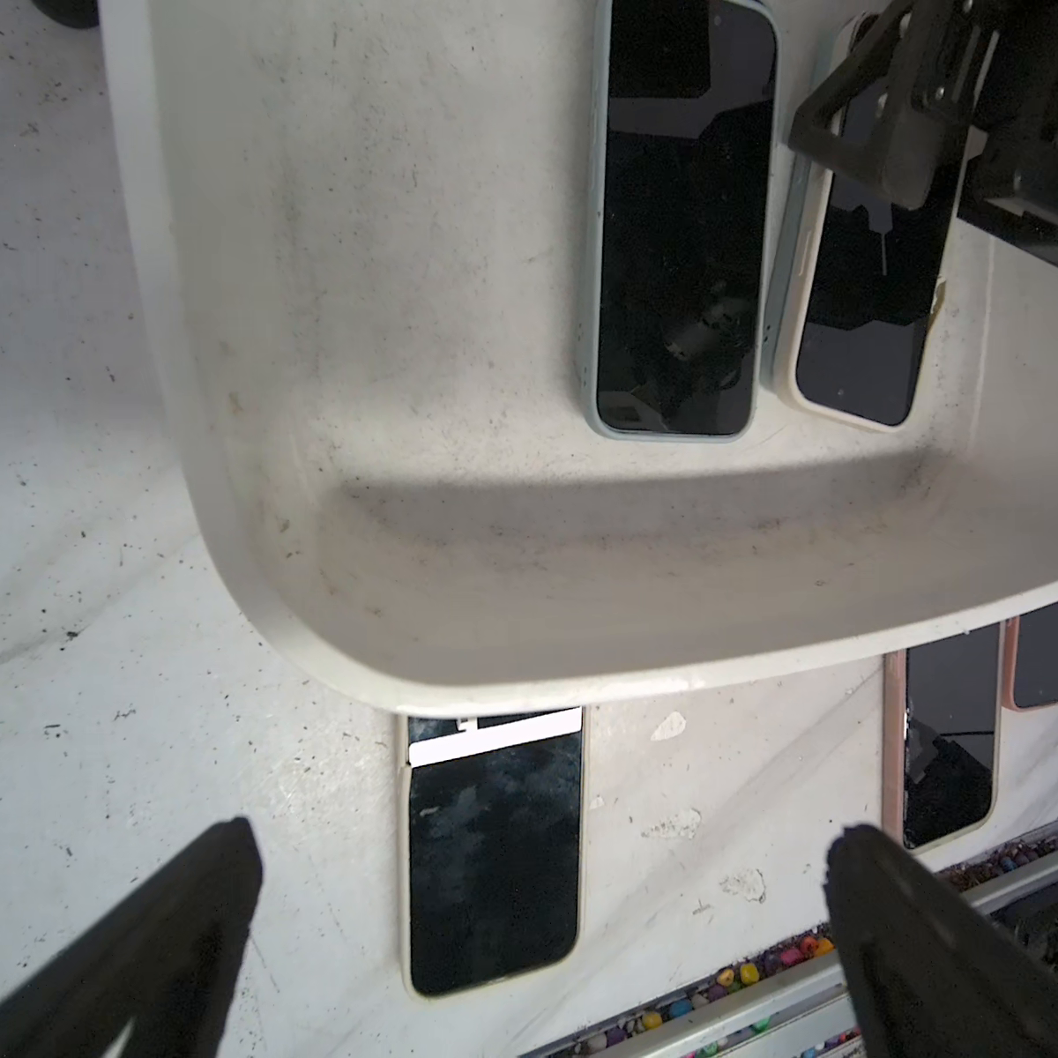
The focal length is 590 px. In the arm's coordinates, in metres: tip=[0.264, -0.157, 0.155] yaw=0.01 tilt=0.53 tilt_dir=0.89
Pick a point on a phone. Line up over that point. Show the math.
Phone: pixel (684, 97)
Going straight down, the gripper lands at: (470, 719)
Offset right in the picture ≈ 0.099 m
Offset up in the picture ≈ 0.192 m
Picture right, in the arm's axes = (cos(yaw), sin(yaw)) = (cos(0.01), sin(0.01)) = (1.000, 0.010)
Picture up, in the arm's axes = (-sin(yaw), cos(yaw)) = (-0.010, 1.000)
Move = offset right × picture right + offset up × picture up = 0.099 × (1.000, 0.010) + 0.192 × (-0.010, 1.000) = (0.097, 0.193) m
New position = tip + move = (0.264, -0.157) + (0.097, 0.193) = (0.361, 0.036) m
Distance to move = √(0.097² + 0.193²) = 0.216 m
Lined up to begin with (within 0.02 m)? 0.216 ≥ 0.02, so no
